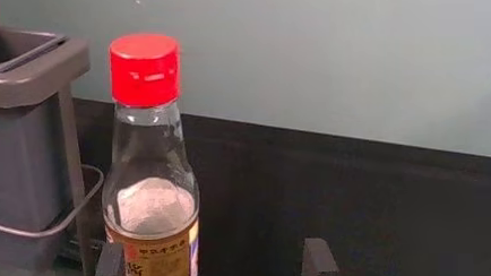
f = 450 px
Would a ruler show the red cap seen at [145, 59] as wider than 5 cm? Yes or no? no
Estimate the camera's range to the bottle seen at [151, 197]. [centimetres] 20.0 cm from the camera.
